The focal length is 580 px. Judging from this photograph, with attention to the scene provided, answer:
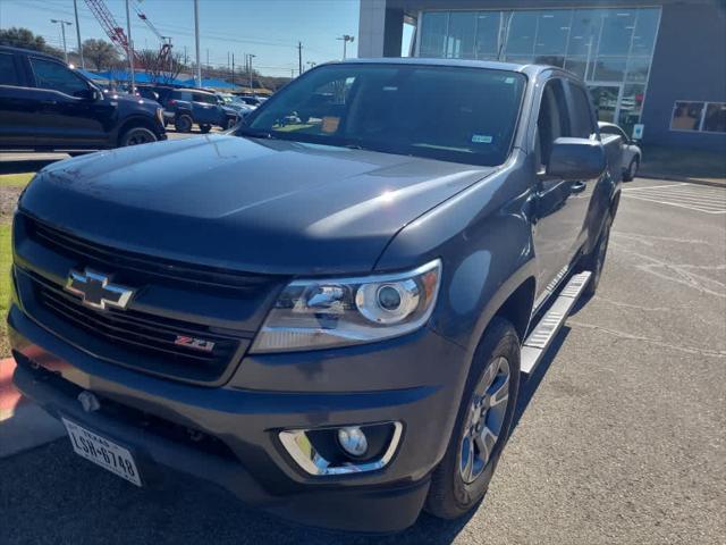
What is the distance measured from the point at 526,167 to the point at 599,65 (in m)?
27.5

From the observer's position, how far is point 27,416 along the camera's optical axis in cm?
296

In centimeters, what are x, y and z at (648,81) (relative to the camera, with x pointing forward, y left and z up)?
(2631, -1287, 863)

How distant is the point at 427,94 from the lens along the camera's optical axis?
3273mm

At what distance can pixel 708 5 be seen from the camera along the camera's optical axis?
2484 cm

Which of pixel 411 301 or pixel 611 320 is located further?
pixel 611 320

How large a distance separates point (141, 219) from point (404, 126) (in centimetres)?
171

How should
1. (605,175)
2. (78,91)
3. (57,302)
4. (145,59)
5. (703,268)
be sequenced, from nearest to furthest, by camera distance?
(57,302), (605,175), (703,268), (78,91), (145,59)

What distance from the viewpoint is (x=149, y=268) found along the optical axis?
6.00 feet

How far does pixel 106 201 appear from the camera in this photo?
6.62 ft

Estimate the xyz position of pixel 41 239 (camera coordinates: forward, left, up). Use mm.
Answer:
(2252, 1242, 129)

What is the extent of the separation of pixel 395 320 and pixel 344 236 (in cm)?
30

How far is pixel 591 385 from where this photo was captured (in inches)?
150

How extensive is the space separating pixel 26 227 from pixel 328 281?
4.56 ft

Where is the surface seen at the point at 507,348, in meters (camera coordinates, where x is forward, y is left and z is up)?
(2.41, -0.60, -0.31)

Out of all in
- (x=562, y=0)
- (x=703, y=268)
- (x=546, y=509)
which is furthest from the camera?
(x=562, y=0)

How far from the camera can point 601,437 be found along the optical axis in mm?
3205

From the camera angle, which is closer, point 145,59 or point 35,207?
point 35,207

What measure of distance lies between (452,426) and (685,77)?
28705 millimetres

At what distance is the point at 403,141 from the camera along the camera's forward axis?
10.1 feet

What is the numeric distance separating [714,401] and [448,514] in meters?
2.37

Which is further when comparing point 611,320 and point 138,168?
point 611,320

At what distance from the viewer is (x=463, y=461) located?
2279 mm
